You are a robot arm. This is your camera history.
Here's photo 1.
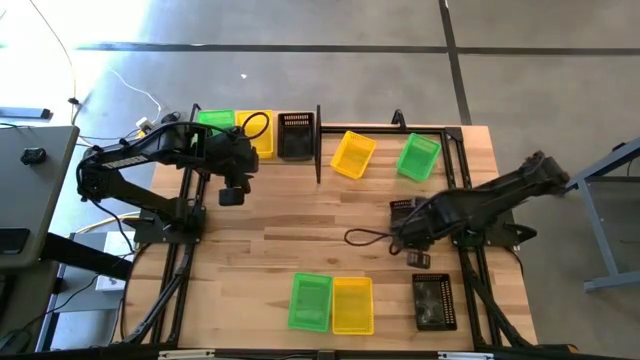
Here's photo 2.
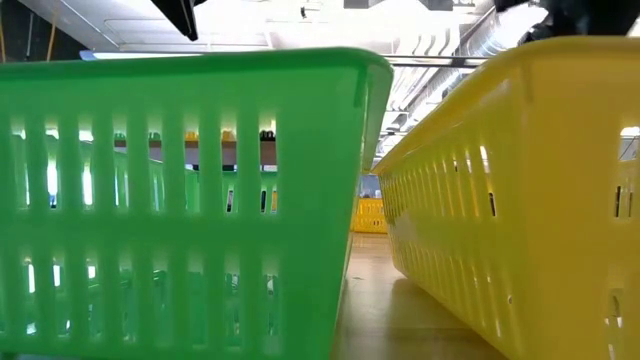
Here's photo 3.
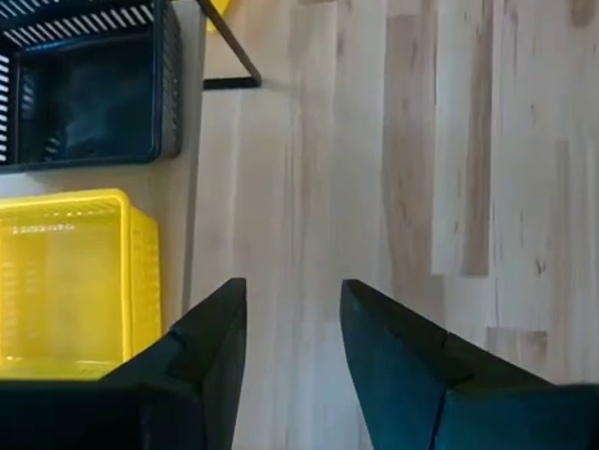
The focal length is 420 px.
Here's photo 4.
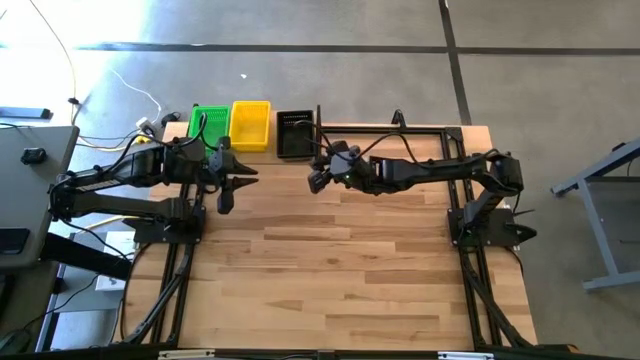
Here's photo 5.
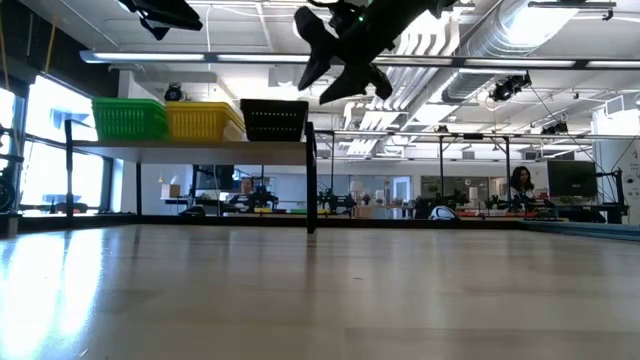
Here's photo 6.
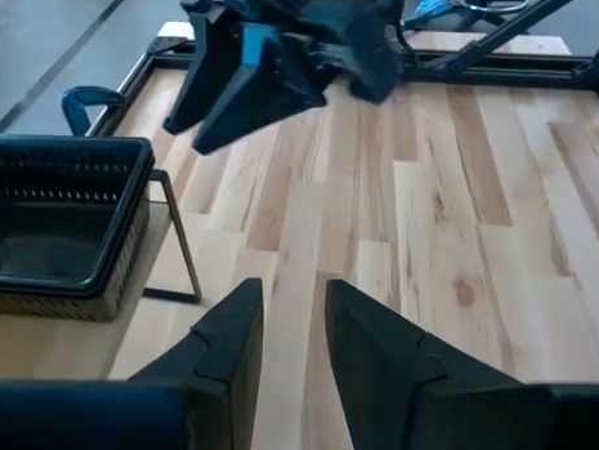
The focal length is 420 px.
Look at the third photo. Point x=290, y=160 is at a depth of 399 mm.
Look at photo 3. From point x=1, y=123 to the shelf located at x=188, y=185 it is 144 mm.
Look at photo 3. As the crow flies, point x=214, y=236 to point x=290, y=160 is 105 mm.
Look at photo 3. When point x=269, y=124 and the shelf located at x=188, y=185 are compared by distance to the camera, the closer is the shelf located at x=188, y=185.
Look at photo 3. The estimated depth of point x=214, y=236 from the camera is 408 mm.
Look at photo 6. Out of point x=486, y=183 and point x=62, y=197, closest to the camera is point x=62, y=197.
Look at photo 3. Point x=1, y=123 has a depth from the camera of 269 mm.
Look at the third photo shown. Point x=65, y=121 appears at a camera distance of 281 mm.
